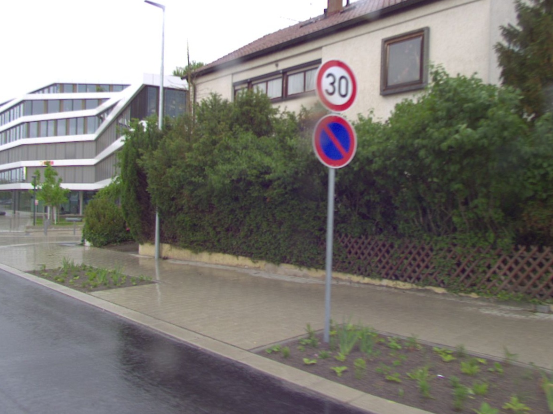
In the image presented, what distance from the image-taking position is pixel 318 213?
959 cm

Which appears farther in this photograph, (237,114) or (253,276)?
(237,114)

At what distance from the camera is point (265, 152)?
34.7 feet

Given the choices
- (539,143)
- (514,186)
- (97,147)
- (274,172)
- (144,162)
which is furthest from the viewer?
(97,147)

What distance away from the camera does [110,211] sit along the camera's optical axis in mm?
20132

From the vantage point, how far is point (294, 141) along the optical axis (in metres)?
8.58

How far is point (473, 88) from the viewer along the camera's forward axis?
6464mm

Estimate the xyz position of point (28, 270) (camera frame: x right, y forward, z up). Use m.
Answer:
(-6.49, 12.27, -1.63)

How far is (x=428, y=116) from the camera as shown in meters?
6.96

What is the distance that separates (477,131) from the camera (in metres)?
6.09

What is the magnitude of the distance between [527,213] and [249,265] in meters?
6.62

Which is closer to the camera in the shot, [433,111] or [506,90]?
[506,90]

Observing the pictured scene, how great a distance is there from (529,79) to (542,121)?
855 millimetres

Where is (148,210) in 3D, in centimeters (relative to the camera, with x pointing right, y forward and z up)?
(-430, 1572, -11)

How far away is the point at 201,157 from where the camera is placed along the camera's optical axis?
11.6 metres

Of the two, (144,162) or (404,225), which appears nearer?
(404,225)

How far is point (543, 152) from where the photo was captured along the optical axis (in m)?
6.29

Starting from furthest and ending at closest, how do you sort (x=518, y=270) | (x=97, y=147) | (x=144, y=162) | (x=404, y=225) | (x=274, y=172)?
(x=97, y=147) > (x=144, y=162) > (x=274, y=172) > (x=404, y=225) > (x=518, y=270)

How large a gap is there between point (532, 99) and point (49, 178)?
44361mm

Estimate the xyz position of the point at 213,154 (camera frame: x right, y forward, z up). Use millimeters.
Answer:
(-1587, 11755, 1283)

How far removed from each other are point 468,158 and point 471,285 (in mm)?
2053

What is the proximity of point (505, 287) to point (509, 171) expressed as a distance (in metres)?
1.84

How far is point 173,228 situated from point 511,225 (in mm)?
9571
